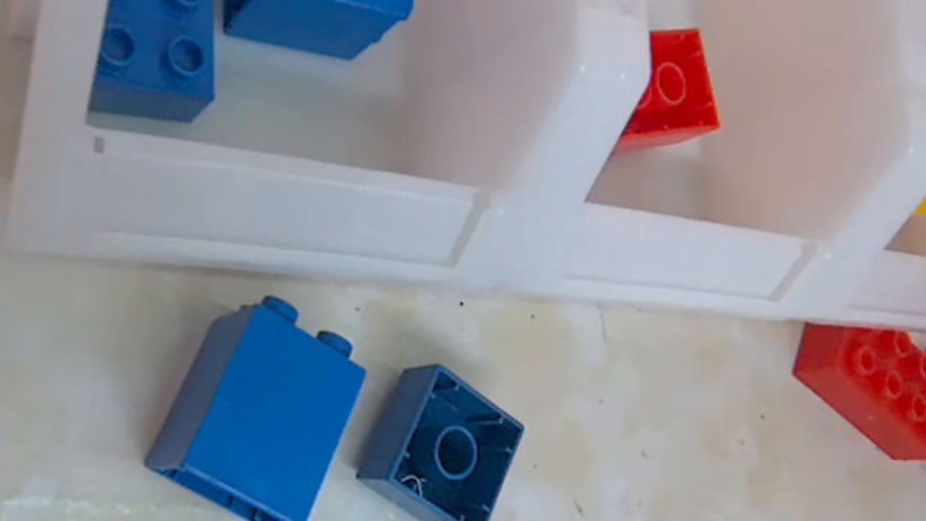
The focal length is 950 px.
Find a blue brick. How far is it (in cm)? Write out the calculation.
Pixel: (271, 391)
Endpoints: (219, 503), (303, 333)
Apparent size = √((303 - 219)² + (503 - 333)²) = 190 px
True size ≈ 4.0 cm
Depth = focal length × true size / apparent size = 950 × 4.0 / 190 = 20.0 cm
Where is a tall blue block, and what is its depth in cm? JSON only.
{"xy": [157, 48], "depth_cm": 22.0}
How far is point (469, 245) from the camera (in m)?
0.24
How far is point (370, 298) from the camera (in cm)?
26.3
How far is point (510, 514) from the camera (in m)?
0.28
